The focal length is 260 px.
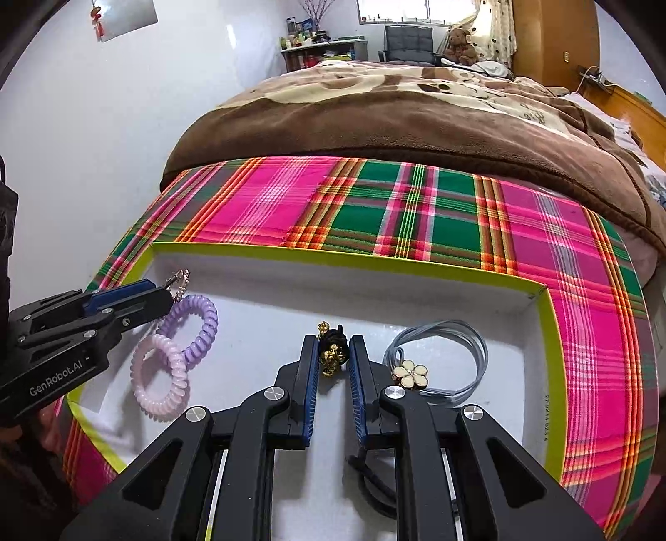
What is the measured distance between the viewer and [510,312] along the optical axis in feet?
0.388

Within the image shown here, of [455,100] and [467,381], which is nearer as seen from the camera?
[467,381]

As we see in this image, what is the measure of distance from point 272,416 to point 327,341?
0.056 m

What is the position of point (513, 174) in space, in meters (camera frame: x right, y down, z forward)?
(0.374, -0.214, 0.396)

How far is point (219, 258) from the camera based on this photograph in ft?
0.531

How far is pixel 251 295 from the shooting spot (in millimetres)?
163

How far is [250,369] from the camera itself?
133 mm

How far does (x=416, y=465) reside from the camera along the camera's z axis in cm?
4.5

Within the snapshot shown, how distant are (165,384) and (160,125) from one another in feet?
5.136

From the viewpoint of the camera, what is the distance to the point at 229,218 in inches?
9.03

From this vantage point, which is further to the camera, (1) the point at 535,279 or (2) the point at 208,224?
(2) the point at 208,224

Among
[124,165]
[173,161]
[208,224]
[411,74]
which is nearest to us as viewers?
[208,224]

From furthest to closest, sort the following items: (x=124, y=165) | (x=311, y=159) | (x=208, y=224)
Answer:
(x=124, y=165) → (x=311, y=159) → (x=208, y=224)

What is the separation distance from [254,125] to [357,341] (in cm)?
65.0

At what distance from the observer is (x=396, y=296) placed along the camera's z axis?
0.138 metres

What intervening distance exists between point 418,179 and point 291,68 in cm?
262.4

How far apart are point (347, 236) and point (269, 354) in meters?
0.100

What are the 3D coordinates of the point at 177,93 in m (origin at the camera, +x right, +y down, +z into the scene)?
(-0.925, -1.116, 1.024)

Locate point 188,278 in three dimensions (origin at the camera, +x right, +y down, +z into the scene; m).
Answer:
(-0.110, -0.001, 0.176)

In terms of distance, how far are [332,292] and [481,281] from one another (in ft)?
0.277

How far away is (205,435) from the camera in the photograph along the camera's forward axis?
55mm

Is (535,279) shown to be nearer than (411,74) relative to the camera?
Yes

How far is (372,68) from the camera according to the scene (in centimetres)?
95.6
